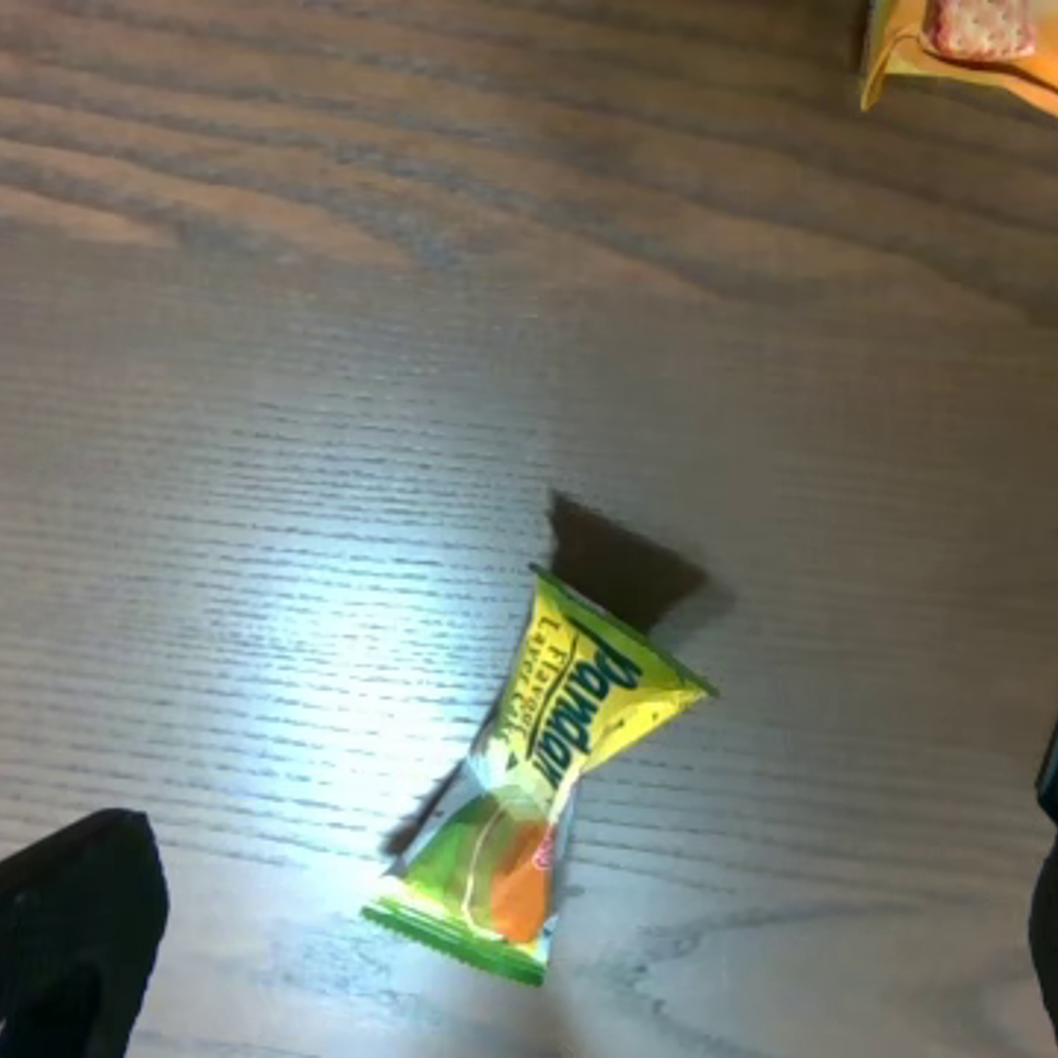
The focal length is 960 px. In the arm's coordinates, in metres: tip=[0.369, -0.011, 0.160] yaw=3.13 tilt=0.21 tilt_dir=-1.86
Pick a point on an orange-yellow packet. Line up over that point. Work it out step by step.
Orange-yellow packet: pixel (1044, 74)
Spot straight below the gripper: (552, 496)
Offset right in the picture ≈ 0.109 m
Offset up in the picture ≈ 0.103 m
Picture right, in the arm's axes = (cos(yaw), sin(yaw)) = (cos(3.13), sin(3.13)) = (-1.000, 0.012)
Picture up, in the arm's axes = (-sin(yaw), cos(yaw)) = (-0.012, -1.000)
Move = offset right × picture right + offset up × picture up = 0.109 × (-1.000, 0.012) + 0.103 × (-0.012, -1.000) = (-0.110, -0.102) m
Goal = tip + move = (0.369, -0.011) + (-0.110, -0.102) = (0.259, -0.113) m
Length of the move = √((-0.110)² + (-0.102)²) = 0.150 m
Lined up to begin with (within 0.02 m)? 0.150 ≥ 0.02, so no
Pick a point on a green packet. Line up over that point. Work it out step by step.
Green packet: pixel (601, 689)
Spot straight below the gripper: (552, 496)
Offset right in the picture ≈ 0.011 m
Offset up in the picture ≈ -0.042 m
Picture right, in the arm's axes = (cos(yaw), sin(yaw)) = (cos(3.13), sin(3.13)) = (-1.000, 0.012)
Picture up, in the arm's axes = (-sin(yaw), cos(yaw)) = (-0.012, -1.000)
Move = offset right × picture right + offset up × picture up = 0.011 × (-1.000, 0.012) + (-0.042) × (-0.012, -1.000) = (-0.010, 0.042) m
Goal = tip + move = (0.369, -0.011) + (-0.010, 0.042) = (0.359, 0.031) m
Length of the move = √((-0.010)² + 0.042²) = 0.043 m
Lined up to begin with (within 0.02 m)? 0.043 ≥ 0.02, so no
